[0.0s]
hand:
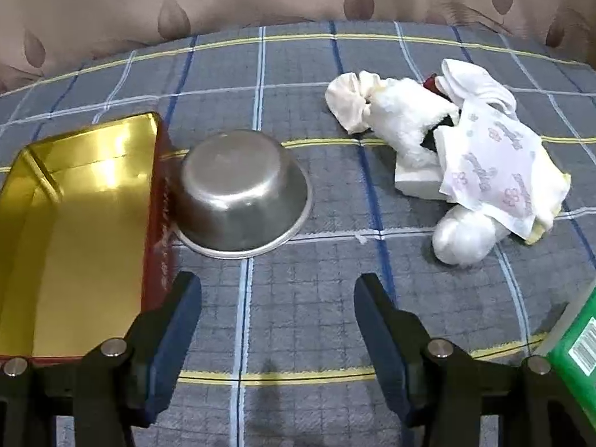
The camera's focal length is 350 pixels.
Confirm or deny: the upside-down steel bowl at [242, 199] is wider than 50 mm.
Yep.
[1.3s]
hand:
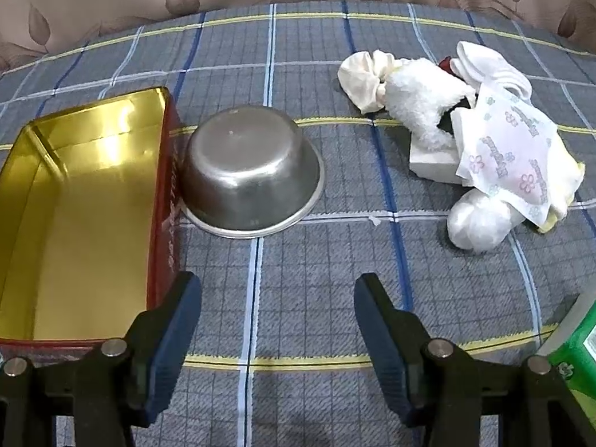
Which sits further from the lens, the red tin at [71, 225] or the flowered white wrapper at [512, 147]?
The red tin.
